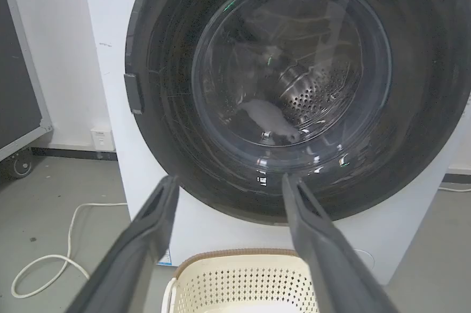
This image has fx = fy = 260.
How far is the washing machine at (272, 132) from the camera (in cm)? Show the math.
True span ~ 60.7 cm
Edges: (113, 132), (464, 132)
Span in pixels = 464 - 113 = 351 px
Distance from the camera = focal length * true span / span in pixels = 260 * 60.7 / 351 = 45.0 cm
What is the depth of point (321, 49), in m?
0.416
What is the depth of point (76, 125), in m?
1.136
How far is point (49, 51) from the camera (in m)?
0.977
